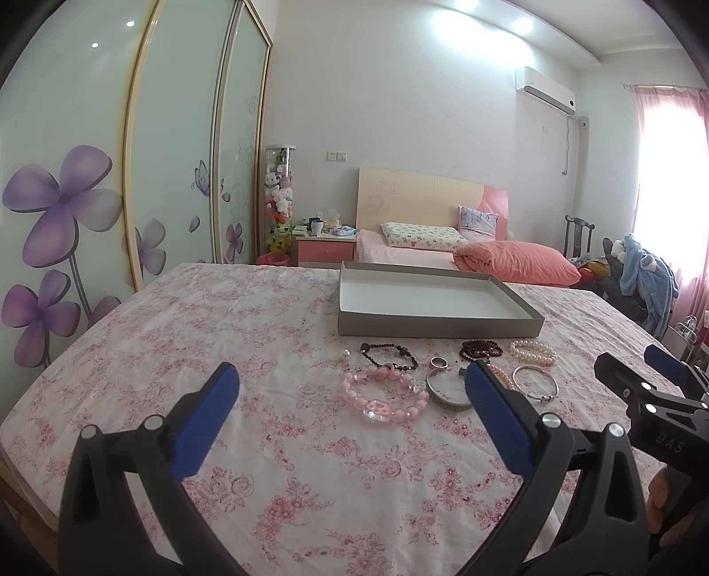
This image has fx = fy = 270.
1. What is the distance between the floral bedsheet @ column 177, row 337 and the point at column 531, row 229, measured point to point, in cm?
314.7 cm
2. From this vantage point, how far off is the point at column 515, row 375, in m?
0.281 m
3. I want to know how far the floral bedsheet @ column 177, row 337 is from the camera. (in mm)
301 mm
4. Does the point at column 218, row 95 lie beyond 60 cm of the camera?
yes
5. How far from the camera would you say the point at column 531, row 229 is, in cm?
246.6 cm
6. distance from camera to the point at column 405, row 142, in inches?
83.1 in
